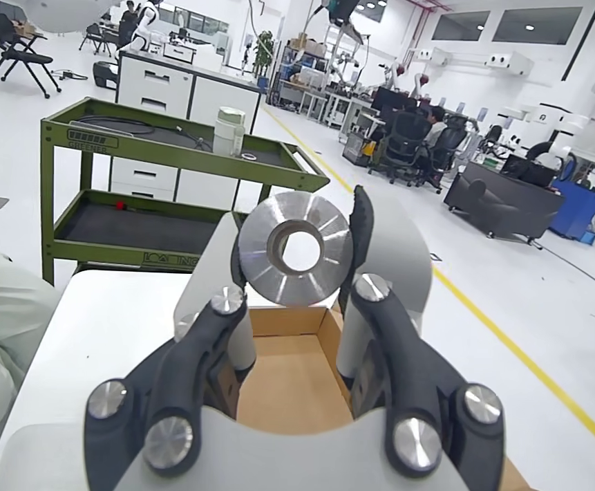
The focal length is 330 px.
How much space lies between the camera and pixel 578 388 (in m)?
1.659

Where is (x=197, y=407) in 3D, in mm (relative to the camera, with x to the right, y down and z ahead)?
(-20, 32, 68)

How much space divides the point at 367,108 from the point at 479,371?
3.747m

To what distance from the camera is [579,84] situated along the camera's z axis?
479.1cm

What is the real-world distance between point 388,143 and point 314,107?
8.041ft

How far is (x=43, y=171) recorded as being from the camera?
758mm

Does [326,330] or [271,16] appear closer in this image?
[326,330]

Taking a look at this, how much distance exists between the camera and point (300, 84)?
19.036ft

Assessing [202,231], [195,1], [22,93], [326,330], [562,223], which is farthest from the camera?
[195,1]

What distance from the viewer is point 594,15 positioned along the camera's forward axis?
4.462 meters

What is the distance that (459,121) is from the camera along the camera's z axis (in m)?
4.237

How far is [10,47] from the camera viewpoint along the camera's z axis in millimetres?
3112

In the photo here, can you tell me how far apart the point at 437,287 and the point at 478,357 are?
582 millimetres

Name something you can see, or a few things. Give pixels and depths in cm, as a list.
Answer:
- green cart [167,162]: 82.2 cm

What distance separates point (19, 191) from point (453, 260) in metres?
2.964

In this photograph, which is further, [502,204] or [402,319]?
[502,204]

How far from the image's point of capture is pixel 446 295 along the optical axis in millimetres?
2109

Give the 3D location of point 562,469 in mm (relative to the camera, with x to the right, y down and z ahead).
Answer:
(1007, 861, 1210)
